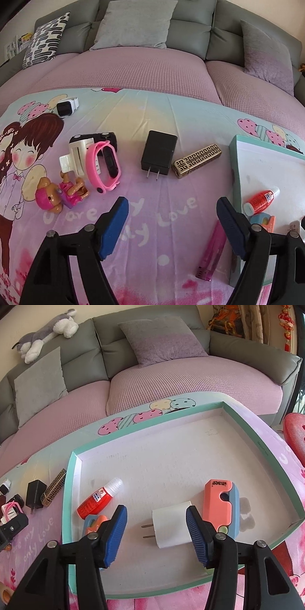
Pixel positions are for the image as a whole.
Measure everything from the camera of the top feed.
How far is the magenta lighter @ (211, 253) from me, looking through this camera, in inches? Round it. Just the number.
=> 6
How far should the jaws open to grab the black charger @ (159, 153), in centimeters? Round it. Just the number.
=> 4
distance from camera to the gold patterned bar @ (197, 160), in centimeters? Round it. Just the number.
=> 20
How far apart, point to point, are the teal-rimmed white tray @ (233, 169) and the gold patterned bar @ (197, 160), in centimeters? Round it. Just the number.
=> 6
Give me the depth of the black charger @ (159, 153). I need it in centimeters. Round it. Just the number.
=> 19
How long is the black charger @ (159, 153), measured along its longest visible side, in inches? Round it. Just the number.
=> 2
